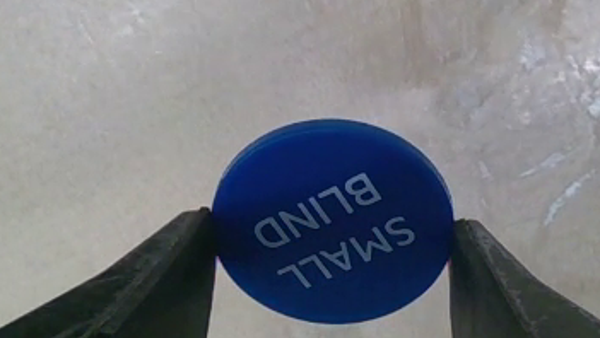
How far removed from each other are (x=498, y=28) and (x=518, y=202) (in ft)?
0.17

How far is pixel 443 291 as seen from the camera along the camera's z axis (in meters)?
0.23

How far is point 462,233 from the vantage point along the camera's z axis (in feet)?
0.43

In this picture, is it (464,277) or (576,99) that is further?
(576,99)

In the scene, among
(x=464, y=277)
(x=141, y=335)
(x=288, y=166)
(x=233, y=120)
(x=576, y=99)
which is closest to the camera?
(x=141, y=335)

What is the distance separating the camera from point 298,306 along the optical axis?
0.522 ft

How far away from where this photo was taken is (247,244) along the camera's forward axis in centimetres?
15.2

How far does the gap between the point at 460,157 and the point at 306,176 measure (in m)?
0.08

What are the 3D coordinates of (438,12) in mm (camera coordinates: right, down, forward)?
(38, -42, 195)

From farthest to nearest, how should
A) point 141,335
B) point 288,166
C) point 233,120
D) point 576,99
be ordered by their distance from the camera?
point 233,120
point 576,99
point 288,166
point 141,335

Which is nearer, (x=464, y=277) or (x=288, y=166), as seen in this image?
(x=464, y=277)

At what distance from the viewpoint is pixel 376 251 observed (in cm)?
15.0

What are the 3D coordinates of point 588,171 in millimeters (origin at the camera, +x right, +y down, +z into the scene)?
(83, 1, 206)

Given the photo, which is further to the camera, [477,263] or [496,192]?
[496,192]

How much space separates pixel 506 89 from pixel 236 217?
93 mm

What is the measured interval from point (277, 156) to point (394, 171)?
2.2cm

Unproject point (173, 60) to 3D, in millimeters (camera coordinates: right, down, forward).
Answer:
(-36, -31, 214)

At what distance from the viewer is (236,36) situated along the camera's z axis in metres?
0.21

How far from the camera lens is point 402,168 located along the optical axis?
140mm

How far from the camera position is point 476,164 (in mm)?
212

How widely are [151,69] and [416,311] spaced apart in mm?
111

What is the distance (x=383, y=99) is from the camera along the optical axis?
208 millimetres

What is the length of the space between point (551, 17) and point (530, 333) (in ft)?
0.42
